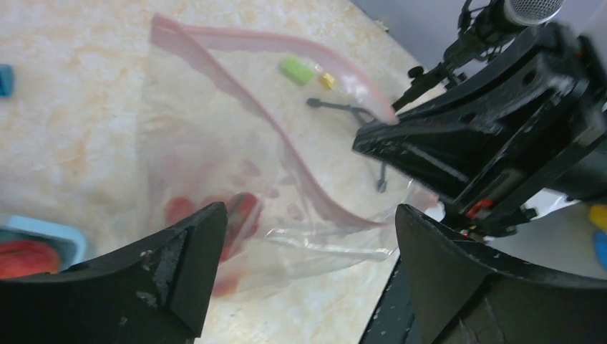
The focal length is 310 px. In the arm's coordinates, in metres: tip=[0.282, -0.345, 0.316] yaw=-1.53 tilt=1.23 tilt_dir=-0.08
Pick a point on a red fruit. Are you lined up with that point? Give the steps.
Red fruit: at (28, 256)
Spot straight below the gripper: (235, 255)
Gap right in the picture: about -0.202 m
Gap up in the picture: about -0.011 m
Picture right, in the arm's axes = (cos(yaw), sin(yaw)) = (cos(-1.53), sin(-1.53)) = (0.041, -0.999)
Picture up, in the arm's axes = (-sin(yaw), cos(yaw)) = (0.999, 0.041)
Move = gap right * picture right + gap up * picture up = -0.202 * (0.041, -0.999) + (-0.011) * (0.999, 0.041) = (-0.019, 0.201) m
Goal = tip + move = (0.282, -0.345) + (-0.019, 0.201) = (0.263, -0.144) m
Length of the move = sqrt((-0.019)^2 + 0.201^2) = 0.202 m
Lined up (within 0.02 m)? 0.202 >= 0.02, so no
